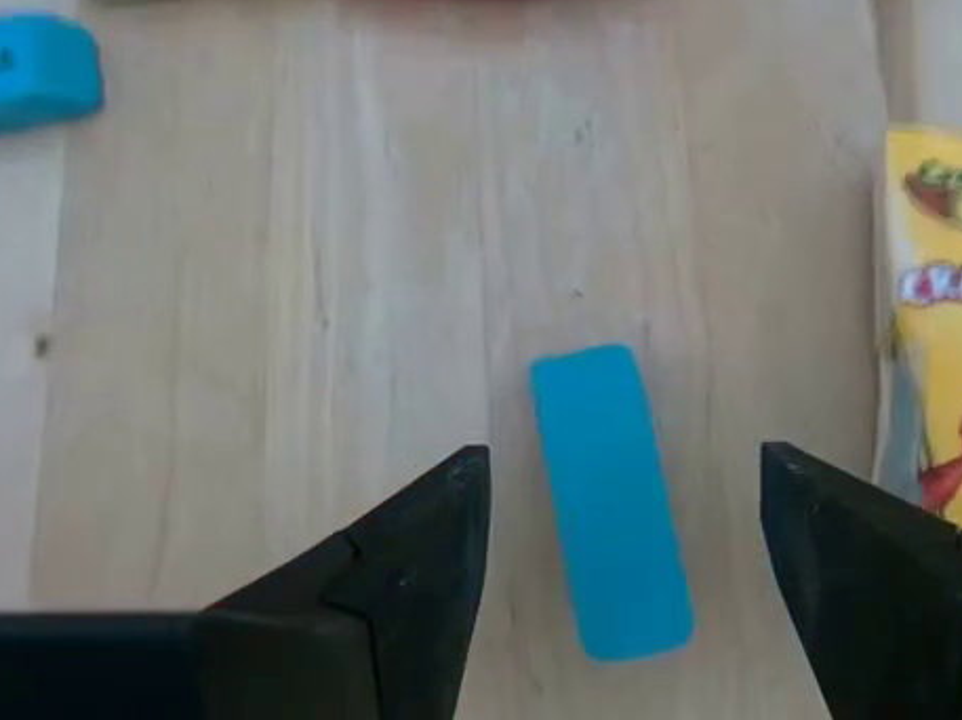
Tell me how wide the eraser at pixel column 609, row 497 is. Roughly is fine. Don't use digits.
twenty-two millimetres
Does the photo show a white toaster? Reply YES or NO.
NO
